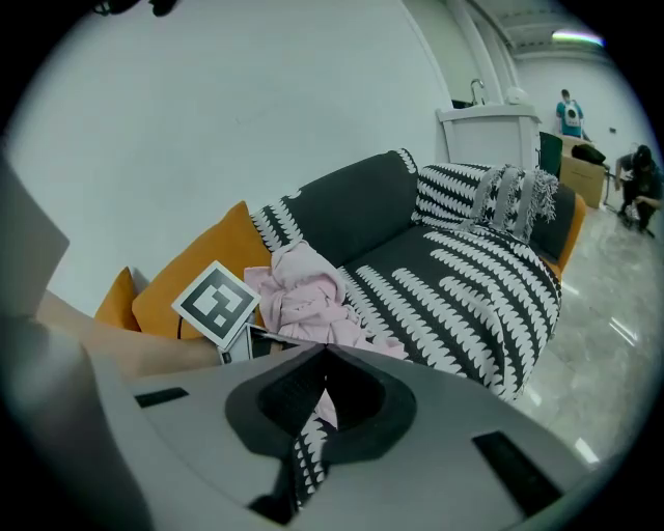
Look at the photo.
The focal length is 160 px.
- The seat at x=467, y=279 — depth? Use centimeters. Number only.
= 27.3
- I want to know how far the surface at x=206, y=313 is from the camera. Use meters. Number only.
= 0.113
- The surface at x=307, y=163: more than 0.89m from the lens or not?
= no
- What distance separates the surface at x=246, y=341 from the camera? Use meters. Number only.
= 0.125
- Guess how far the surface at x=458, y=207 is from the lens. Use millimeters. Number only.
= 418
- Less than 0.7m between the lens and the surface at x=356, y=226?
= yes
